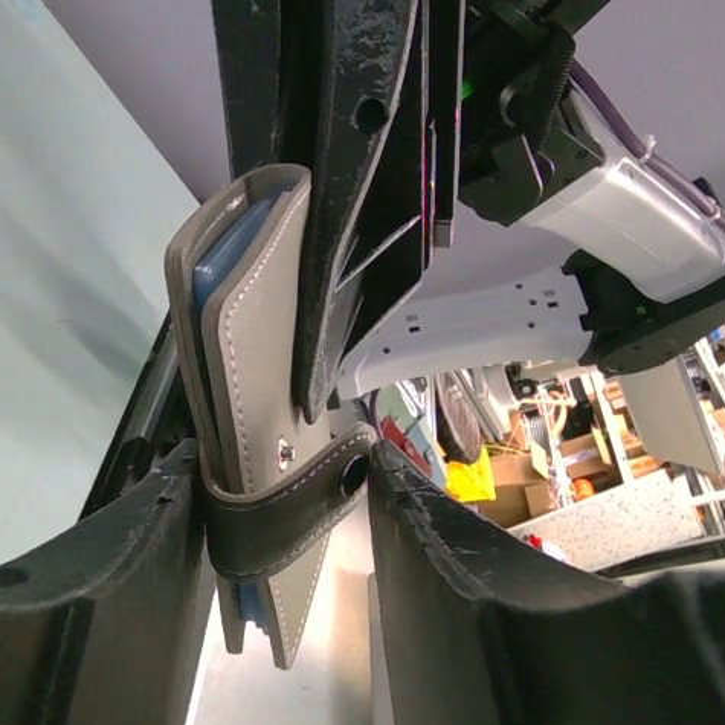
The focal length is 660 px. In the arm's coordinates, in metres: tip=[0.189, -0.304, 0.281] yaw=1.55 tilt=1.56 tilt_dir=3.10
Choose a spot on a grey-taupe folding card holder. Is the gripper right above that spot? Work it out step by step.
Grey-taupe folding card holder: at (309, 473)
Going straight down, the gripper lands at: (285, 453)
Gap right in the image ≈ -0.006 m, ignoring height (the point only appears right of the landing spot because of the viewpoint)
Gap up in the image ≈ -0.011 m
Image right, in the arm's axes = (cos(yaw), sin(yaw)) = (cos(1.55), sin(1.55)) = (0.021, 1.000)
Image up, in the arm's axes = (-sin(yaw), cos(yaw)) = (-1.000, 0.021)
Move = gap right · image right + gap up · image up = -0.006 · (0.021, 1.000) + (-0.011) · (-1.000, 0.021) = (0.011, -0.006) m
New position = tip + move = (0.189, -0.304) + (0.011, -0.006) = (0.200, -0.310) m
Distance to move = √(0.011² + (-0.006)²) = 0.013 m
Lined up (within 0.02 m)? 0.013 < 0.02, so yes
